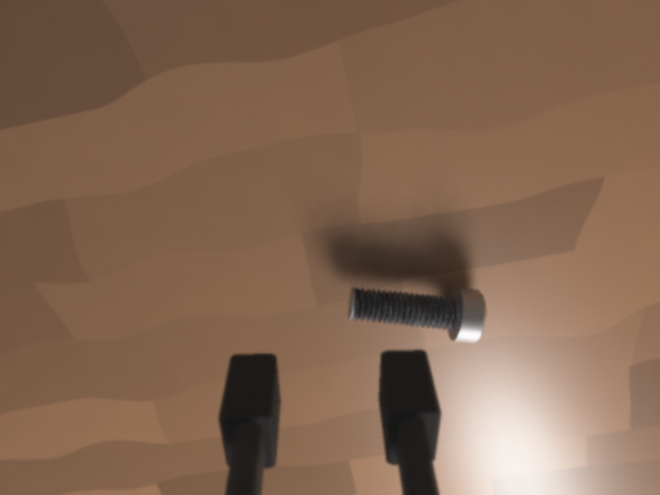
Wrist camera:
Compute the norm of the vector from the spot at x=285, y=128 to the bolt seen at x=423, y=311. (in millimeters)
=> About 101 mm
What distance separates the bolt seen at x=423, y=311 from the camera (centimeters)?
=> About 24.1 cm
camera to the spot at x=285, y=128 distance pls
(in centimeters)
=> About 21.6 cm
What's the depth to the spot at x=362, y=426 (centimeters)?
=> About 30.5 cm
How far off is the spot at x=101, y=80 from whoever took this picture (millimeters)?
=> About 207 mm
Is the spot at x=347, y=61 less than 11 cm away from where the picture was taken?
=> No
